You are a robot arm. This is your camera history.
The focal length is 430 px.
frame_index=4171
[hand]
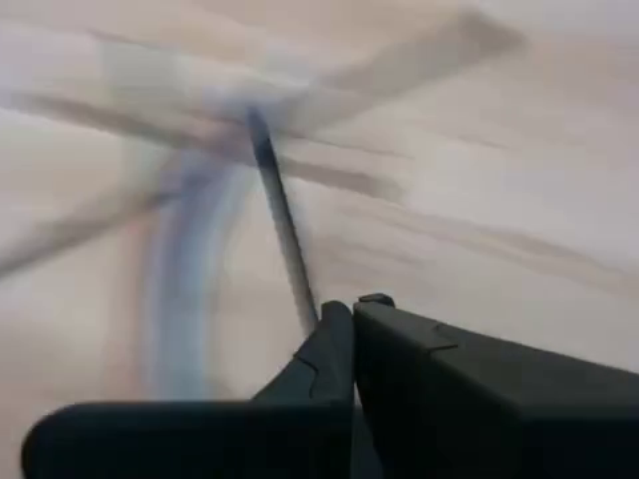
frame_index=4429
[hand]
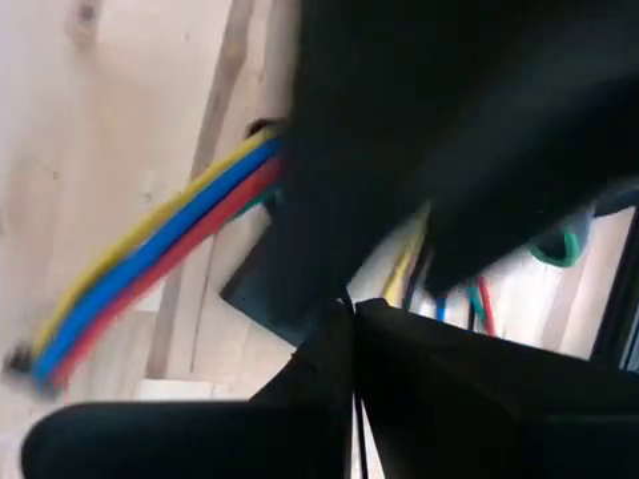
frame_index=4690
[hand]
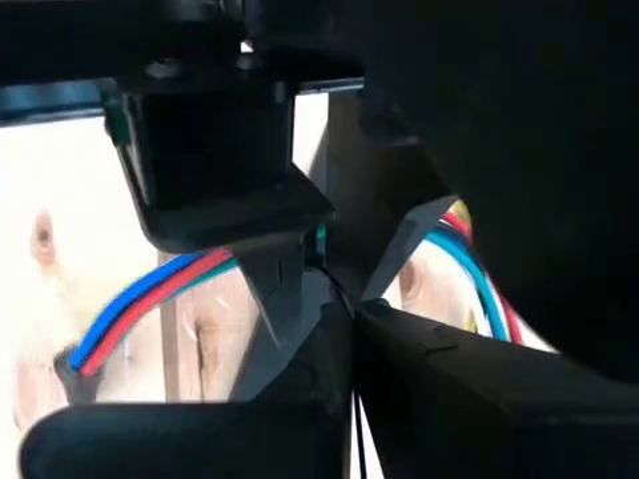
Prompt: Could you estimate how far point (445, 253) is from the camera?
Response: 248 mm

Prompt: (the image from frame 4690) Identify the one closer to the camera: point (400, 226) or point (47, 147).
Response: Point (400, 226)

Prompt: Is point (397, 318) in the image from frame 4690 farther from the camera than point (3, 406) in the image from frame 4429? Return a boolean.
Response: False

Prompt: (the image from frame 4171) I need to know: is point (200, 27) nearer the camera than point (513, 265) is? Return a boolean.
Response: False

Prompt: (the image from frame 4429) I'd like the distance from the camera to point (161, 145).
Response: 178 mm

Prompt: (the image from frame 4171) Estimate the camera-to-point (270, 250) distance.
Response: 182 mm

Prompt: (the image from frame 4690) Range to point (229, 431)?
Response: 35 mm

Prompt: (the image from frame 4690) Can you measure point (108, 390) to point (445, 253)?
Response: 188 mm

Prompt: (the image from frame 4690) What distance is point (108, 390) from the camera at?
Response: 193 mm

